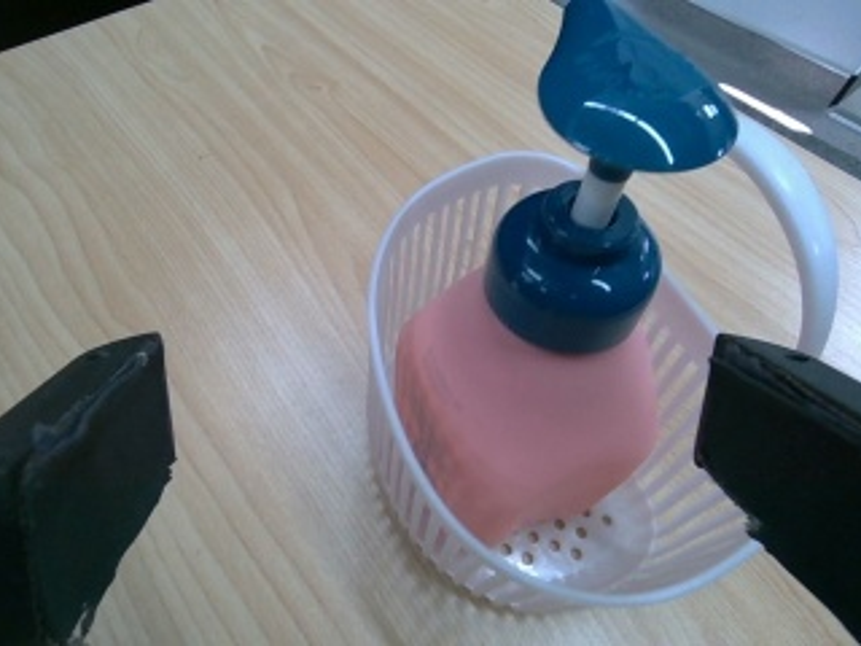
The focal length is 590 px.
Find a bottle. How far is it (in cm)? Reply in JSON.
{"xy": [523, 359], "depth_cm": 13.9}
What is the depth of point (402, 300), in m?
0.207
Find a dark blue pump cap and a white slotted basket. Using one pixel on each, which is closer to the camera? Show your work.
Dark blue pump cap: pixel (569, 273), depth ≈ 12.4 cm
White slotted basket: pixel (657, 542), depth ≈ 20.9 cm
Compare the depths: 12.4 < 20.9
Closer: dark blue pump cap
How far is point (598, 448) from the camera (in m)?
0.152
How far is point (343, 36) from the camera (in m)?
0.411
